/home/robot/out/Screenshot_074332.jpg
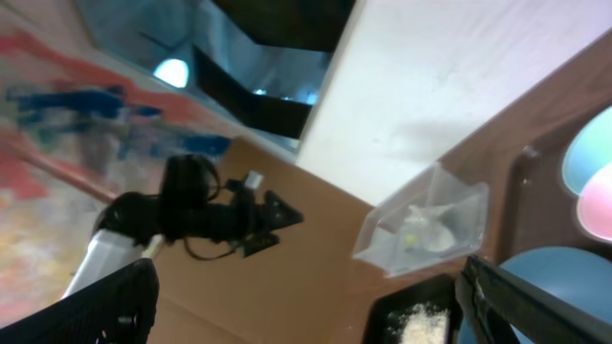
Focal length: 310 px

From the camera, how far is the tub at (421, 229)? 60.5 cm
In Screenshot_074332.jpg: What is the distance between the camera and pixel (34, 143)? 105.6 cm
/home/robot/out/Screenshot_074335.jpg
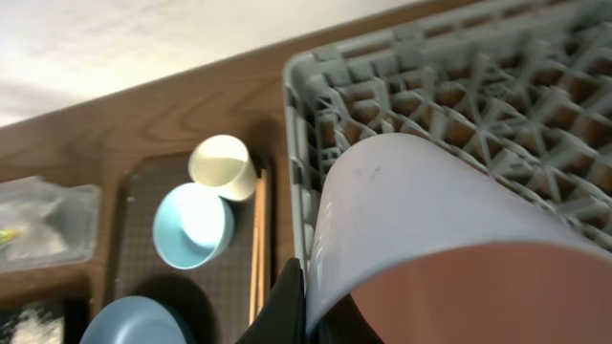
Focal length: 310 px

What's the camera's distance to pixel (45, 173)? 64.7 cm
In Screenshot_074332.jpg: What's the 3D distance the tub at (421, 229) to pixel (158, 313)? 79.1 cm
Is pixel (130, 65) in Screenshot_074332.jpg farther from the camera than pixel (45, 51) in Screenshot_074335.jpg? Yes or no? yes
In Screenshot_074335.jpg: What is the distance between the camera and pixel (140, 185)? 54.8 cm
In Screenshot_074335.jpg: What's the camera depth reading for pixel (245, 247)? 45.2 cm
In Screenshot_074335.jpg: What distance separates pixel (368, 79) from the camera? 43.7 cm
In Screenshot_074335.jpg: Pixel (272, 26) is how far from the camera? 48.9 cm
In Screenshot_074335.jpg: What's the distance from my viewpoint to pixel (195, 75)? 57.5 cm
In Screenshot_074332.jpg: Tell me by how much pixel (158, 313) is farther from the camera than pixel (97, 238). 50.6 cm
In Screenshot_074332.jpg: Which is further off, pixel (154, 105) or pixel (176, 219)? pixel (154, 105)
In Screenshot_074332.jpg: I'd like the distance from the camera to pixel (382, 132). 86.2 cm
